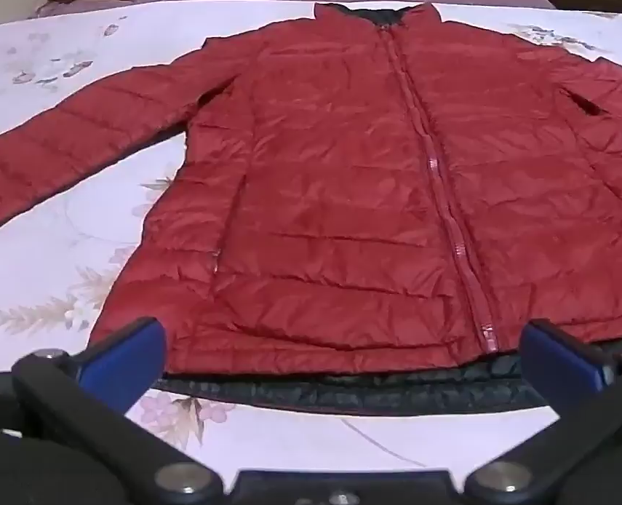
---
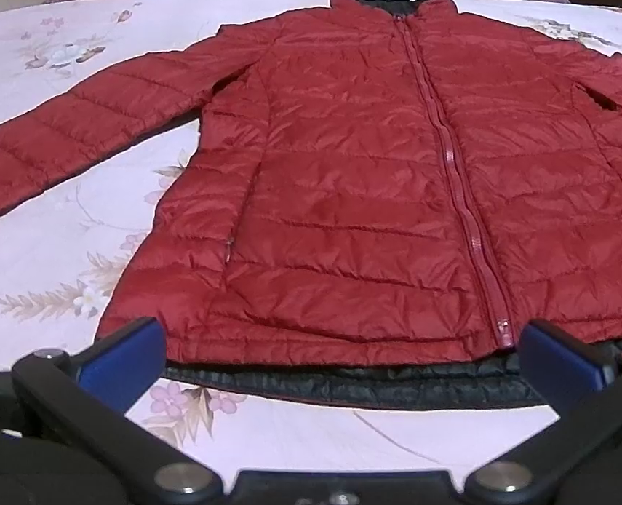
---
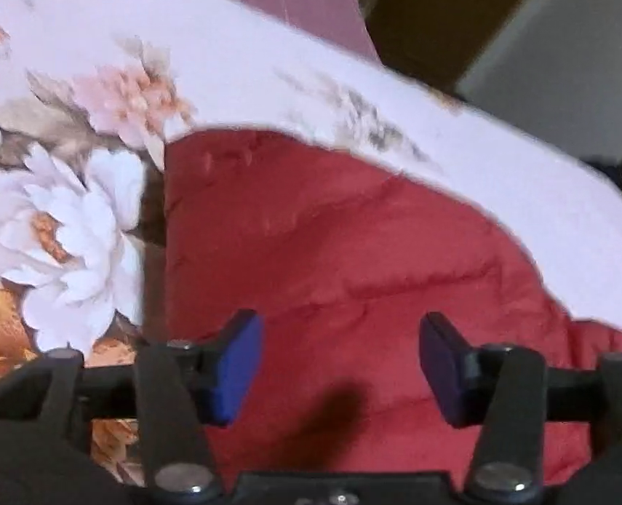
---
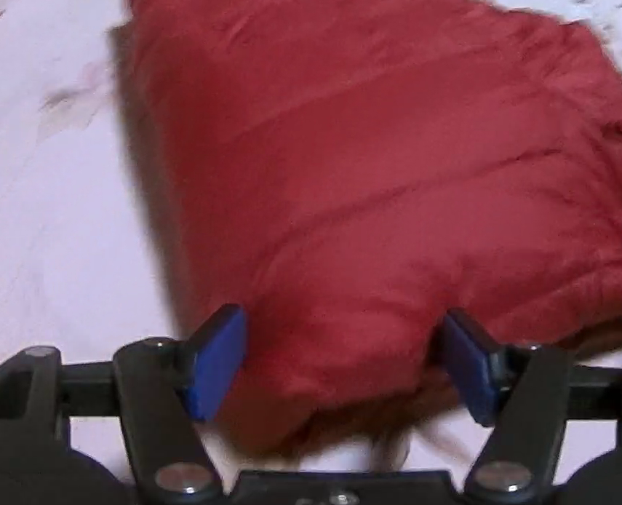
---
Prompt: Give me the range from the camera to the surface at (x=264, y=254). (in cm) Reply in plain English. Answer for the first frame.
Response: Relative to the camera, the surface at (x=264, y=254) sits at a depth of 36.3 centimeters.

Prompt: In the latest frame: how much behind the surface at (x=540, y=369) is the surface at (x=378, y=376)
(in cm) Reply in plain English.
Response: The difference in camera distance, the surface at (x=378, y=376) minus the surface at (x=540, y=369), is 2.6 centimeters.

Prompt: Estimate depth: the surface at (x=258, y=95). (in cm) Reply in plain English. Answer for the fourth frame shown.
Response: Measured from the camera, the surface at (x=258, y=95) is 17.7 centimeters away.

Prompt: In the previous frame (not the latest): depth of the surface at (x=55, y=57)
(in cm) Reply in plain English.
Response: Looking through the camera, the surface at (x=55, y=57) is about 31.5 centimeters away.

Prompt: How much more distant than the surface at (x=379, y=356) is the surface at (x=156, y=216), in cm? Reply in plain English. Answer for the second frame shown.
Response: The depth of the surface at (x=156, y=216) minus the depth of the surface at (x=379, y=356) comes out to 9.3 centimeters.

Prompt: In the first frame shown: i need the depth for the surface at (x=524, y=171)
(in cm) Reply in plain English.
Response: The estimated depth of the surface at (x=524, y=171) from the camera is 43.3 centimeters.

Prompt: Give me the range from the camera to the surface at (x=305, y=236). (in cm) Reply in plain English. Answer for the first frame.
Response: The range from the camera to the surface at (x=305, y=236) is 37.7 centimeters.

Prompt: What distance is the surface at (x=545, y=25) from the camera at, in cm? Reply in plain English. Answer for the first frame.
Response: The image puts the surface at (x=545, y=25) at a depth of 74.9 centimeters.

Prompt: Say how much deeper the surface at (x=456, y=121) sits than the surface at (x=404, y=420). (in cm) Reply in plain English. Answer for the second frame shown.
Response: Along the optical axis, the surface at (x=456, y=121) is offset behind the surface at (x=404, y=420) by 21.0 centimeters.

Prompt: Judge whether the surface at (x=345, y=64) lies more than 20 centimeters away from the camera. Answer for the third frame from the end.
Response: yes

